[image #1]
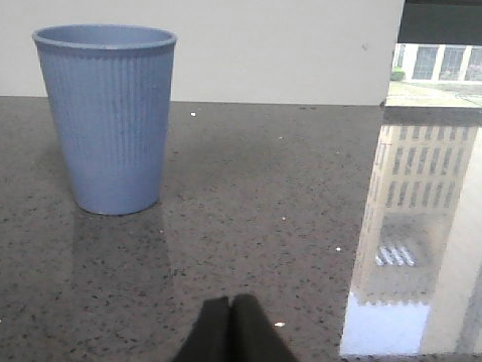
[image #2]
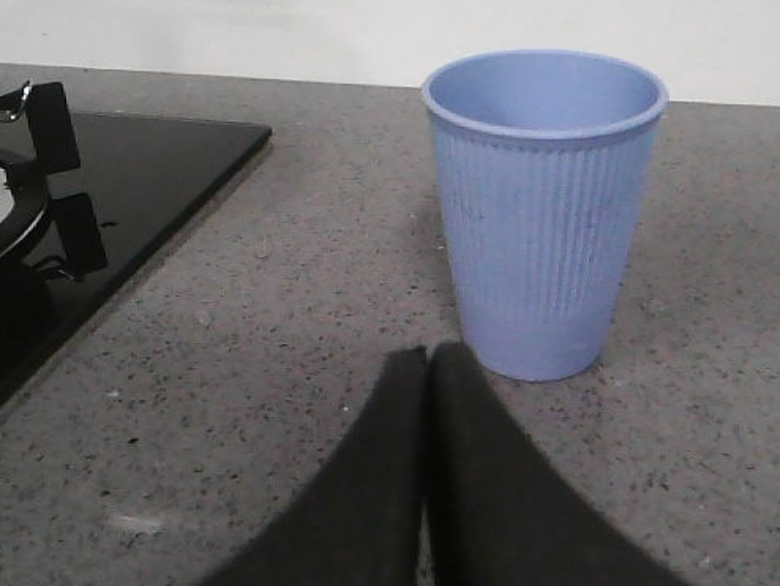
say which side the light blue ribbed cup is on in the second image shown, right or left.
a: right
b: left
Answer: a
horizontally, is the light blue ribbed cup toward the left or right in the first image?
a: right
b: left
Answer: b
